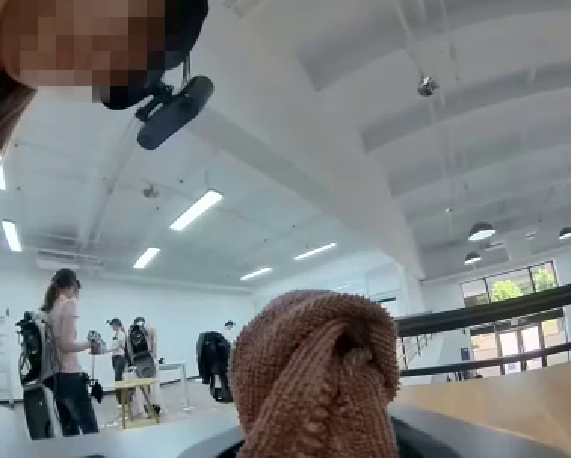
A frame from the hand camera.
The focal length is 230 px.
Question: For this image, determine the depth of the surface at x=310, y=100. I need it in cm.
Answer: 248.0 cm

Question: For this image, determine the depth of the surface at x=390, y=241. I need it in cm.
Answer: 369.4 cm

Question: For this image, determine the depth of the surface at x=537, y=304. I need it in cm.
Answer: 49.3 cm

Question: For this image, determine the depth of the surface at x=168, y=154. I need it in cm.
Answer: 343.8 cm

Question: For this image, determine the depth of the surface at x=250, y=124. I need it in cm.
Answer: 146.5 cm

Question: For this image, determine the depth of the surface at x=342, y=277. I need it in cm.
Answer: 637.3 cm

